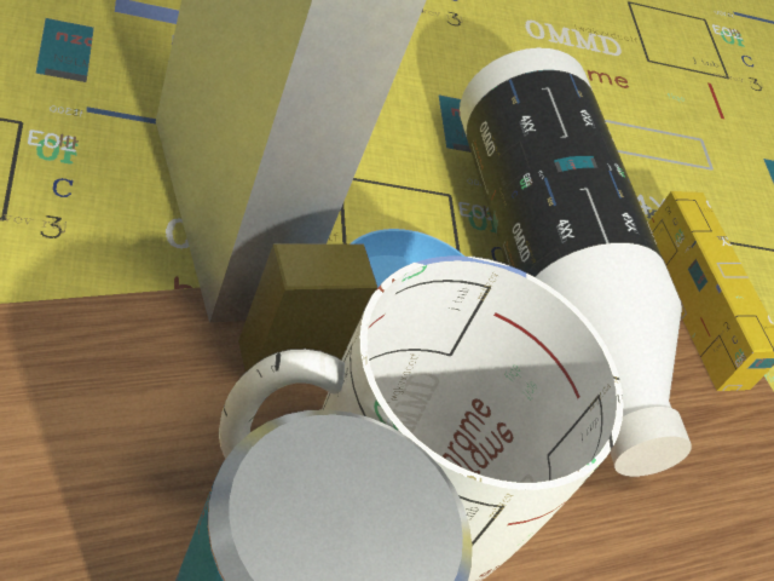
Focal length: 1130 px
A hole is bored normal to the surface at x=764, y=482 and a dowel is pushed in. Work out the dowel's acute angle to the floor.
90°.
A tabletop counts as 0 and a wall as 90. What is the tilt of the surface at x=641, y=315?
25°.
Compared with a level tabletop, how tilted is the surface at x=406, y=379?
85°.
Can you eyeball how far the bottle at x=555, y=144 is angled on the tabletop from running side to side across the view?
79°.
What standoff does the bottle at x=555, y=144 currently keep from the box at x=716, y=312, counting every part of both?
3 cm.
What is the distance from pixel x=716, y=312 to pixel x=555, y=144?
11 cm.
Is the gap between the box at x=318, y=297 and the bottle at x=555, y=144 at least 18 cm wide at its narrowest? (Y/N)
N.
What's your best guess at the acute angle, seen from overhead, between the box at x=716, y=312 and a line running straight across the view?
76°.
